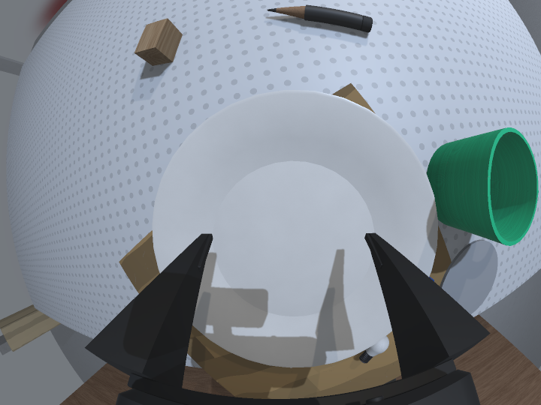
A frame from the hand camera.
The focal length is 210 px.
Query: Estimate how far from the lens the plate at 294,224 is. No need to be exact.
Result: 17 cm.
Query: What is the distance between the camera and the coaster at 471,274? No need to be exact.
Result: 14 cm.
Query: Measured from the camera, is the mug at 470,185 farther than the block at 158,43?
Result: No.
